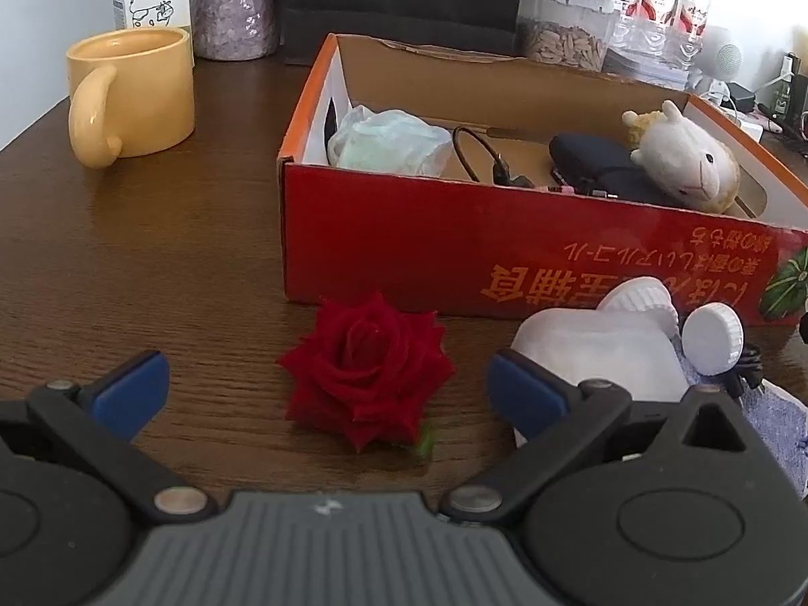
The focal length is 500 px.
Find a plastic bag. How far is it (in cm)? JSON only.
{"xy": [398, 143], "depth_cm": 25.5}
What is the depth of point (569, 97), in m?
0.37
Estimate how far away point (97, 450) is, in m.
0.07
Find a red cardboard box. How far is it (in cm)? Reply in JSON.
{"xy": [454, 244], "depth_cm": 19.5}
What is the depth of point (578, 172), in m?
0.31
